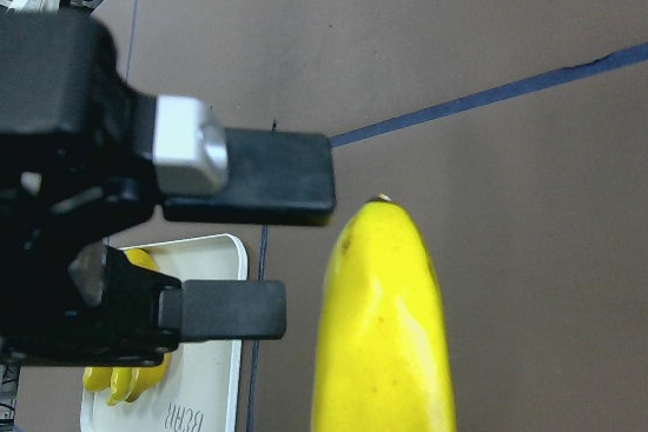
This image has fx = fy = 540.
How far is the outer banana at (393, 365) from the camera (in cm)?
13.1
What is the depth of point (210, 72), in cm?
64.5
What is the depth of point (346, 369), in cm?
12.9
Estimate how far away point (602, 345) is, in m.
0.282
